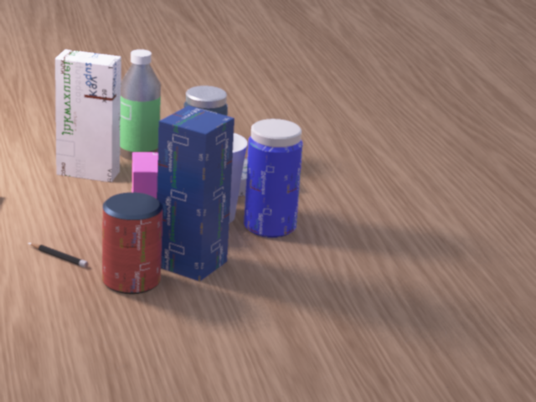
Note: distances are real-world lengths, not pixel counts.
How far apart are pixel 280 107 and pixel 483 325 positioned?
0.74 m

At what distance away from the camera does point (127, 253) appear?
163.2 centimetres

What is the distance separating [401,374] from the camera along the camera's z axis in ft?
5.02

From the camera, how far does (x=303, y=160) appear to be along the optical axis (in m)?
2.07

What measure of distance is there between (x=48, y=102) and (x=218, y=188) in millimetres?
649

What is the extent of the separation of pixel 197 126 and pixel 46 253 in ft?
0.93

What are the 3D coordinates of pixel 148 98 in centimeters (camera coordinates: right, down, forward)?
(-17.9, -15.4, 199.3)

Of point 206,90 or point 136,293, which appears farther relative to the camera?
point 206,90

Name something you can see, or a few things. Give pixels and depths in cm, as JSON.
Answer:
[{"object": "box", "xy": [194, 190], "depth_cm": 165.2}, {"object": "bottle", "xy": [140, 106], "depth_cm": 199.5}]

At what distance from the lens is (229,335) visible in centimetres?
158.6

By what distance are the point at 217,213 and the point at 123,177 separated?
324mm

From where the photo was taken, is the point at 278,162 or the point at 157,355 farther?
the point at 278,162

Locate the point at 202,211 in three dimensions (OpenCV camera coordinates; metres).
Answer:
(-0.082, 0.013, 1.657)

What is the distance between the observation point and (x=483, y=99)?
2.37 metres

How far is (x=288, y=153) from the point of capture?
1769mm

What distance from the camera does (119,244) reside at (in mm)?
1629

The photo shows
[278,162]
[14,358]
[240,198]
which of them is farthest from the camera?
[240,198]

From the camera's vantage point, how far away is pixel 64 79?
1903 mm
